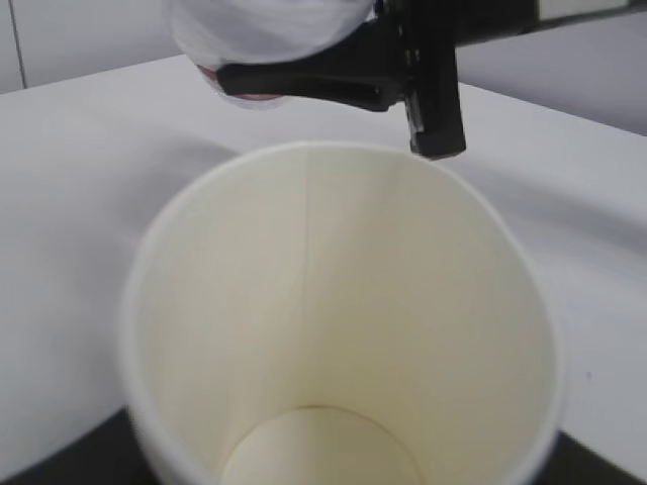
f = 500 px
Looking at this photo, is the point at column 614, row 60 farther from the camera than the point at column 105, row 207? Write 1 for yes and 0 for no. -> 1
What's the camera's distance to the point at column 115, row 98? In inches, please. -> 15.7
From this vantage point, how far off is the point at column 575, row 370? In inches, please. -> 8.7
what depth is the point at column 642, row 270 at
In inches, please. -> 11.9
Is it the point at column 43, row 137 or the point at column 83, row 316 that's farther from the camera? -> point at column 43, row 137
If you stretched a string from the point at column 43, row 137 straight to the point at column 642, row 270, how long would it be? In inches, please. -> 15.1
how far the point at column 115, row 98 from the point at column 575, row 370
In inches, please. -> 14.5
